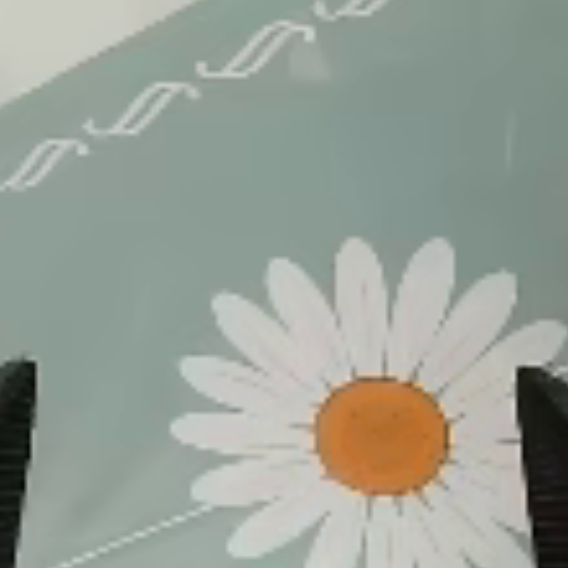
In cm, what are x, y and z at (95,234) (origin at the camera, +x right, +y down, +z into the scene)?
(-5.2, -1.4, 34.3)

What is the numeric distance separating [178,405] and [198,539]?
0.04m

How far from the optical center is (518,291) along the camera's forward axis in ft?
1.09

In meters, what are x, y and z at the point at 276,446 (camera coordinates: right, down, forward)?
(-0.002, 0.047, 0.359)

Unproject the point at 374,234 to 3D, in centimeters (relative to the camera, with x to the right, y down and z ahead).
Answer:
(2.4, -1.3, 33.1)

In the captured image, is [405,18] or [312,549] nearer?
[405,18]

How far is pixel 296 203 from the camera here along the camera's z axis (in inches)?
13.04

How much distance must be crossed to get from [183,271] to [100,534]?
9.1 cm

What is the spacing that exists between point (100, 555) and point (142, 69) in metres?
0.15

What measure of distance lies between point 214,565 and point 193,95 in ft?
0.47

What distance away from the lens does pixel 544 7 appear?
0.30m

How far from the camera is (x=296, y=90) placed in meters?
0.32

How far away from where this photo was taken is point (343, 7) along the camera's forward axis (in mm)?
310

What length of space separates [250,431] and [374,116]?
0.328ft

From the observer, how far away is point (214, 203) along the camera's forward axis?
0.34 m

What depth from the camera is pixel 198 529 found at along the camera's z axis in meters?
0.37

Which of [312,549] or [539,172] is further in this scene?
[312,549]

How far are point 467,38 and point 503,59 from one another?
10 millimetres

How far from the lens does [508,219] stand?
1.062 ft

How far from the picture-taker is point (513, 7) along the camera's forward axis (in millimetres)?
303
